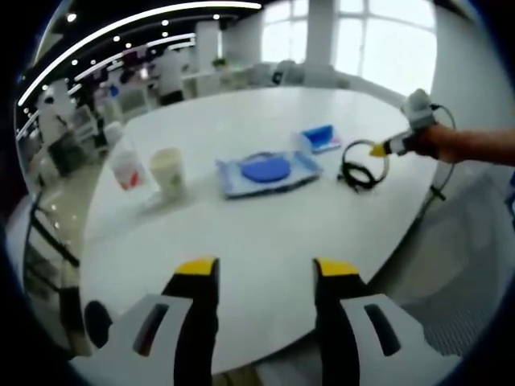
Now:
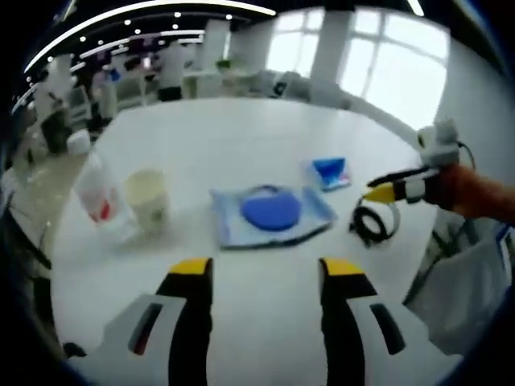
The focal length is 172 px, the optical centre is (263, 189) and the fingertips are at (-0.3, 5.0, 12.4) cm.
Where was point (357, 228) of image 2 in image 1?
[345, 179]
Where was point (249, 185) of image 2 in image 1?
[247, 154]
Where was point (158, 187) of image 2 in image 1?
[176, 157]
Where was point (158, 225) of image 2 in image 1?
[177, 190]
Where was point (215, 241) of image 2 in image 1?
[221, 196]
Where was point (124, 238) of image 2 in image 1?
[149, 205]
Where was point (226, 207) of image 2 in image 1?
[229, 170]
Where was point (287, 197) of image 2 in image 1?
[278, 159]
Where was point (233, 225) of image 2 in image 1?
[235, 182]
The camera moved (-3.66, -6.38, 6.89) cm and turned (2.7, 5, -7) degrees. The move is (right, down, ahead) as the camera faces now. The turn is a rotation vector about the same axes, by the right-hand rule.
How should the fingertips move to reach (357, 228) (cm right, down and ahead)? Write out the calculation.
Same point in image 1: (345, 179)
Lens distortion: too large to triangulate
Estimated depth ≈ 29.6 cm
Right of the camera ≈ 18.5 cm
Down from the camera ≈ 7.7 cm
From the fingertips = (right, down, depth) - fingertips = (18.5, 7.7, 29.6) - (-0.3, 5.0, 12.4) = (18.8, 2.7, 17.2) cm
Would the fingertips close on that exact spot? no
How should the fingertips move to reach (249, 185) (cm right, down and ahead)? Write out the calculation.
Same point in image 1: (247, 154)
Lens distortion: small
With the camera's turn undone = (247, 154) rotated by (-2.7, -5, 7) degrees = (236, 159)
Disparity in y = 159 - 185 = -26 px
Pixels from centre = 159 - 189 = -30 px
Depth = (focal length * move down - pixels from centre * move ahead) / disparity = (172 * (-6.38) - (-30) * 6.89) / (-26) = (-1097.36 - (-206.7)) / (-26) = -890.66 / (-26) = 34.3 cm
Right of the camera = (x - centre x) * depth / focal length = (249 - 263) * 34.3 / 172 = -2.8 cm
Down from the camera = (y - centre y) * depth / focal length = (185 - 189) * 34.3 / 172 = -0.8 cm
From the fingertips = (right, down, depth) - fingertips = (-2.8, -0.8, 34.3) - (-0.3, 5.0, 12.4) = (-2.5, -5.8, 21.9) cm
Would the fingertips close on that exact spot? no
